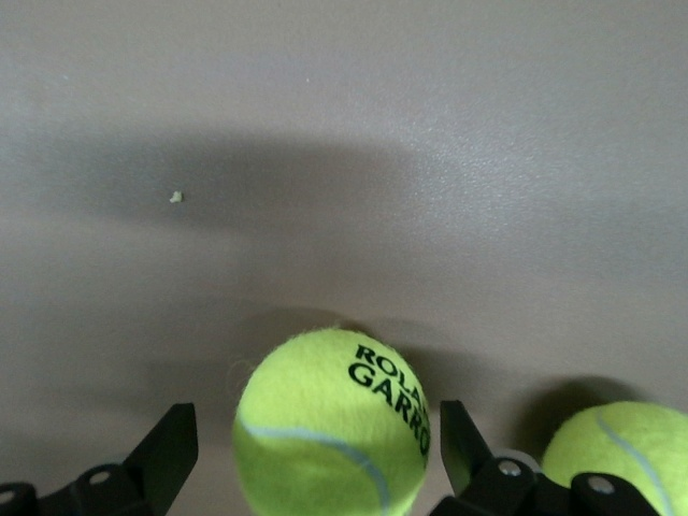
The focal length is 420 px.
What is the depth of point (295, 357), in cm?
12.8
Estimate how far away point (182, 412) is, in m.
0.140
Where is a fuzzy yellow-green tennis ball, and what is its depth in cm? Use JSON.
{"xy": [330, 435], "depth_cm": 11.4}
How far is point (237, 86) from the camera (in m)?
0.153
